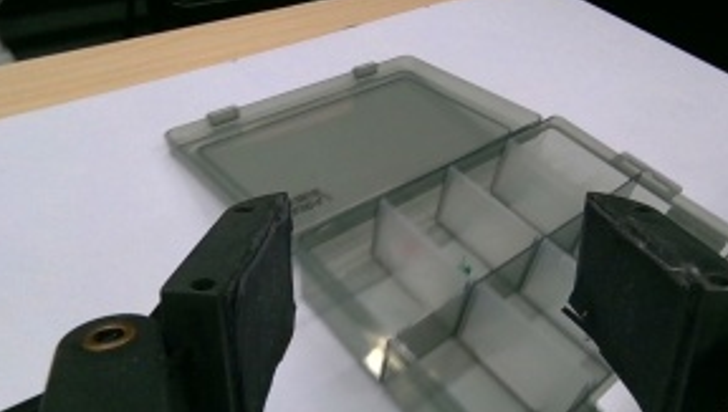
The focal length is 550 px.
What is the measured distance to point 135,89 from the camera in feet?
1.269

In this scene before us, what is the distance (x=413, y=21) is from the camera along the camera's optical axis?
510 millimetres

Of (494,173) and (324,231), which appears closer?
(324,231)

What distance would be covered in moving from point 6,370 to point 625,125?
42.1 cm

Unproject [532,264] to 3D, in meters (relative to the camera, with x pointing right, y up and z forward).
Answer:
(0.084, -0.029, 0.268)

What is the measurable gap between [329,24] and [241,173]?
0.245 m

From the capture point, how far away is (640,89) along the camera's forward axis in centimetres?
46.8

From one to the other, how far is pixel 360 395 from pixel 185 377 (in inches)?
6.69

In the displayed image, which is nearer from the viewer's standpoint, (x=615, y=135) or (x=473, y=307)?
(x=473, y=307)

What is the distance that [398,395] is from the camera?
8.94 inches

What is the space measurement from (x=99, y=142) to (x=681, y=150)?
15.90 inches

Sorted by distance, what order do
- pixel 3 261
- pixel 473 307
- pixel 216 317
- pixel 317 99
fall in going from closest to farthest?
pixel 216 317
pixel 473 307
pixel 3 261
pixel 317 99

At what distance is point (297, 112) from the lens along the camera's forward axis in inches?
14.87

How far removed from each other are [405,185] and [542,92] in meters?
0.224

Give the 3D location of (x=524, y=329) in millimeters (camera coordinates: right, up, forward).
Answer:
(66, -51, 219)

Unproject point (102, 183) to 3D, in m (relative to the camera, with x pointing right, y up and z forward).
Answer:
(-0.144, 0.012, 0.314)

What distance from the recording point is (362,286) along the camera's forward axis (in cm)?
27.9

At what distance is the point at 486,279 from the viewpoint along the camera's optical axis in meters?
0.238

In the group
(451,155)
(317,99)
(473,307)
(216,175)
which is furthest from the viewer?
(317,99)

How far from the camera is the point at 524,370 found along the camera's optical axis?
0.746ft

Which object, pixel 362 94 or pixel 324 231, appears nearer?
pixel 324 231

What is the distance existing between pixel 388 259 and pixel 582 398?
120 millimetres

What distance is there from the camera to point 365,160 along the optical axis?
347 mm
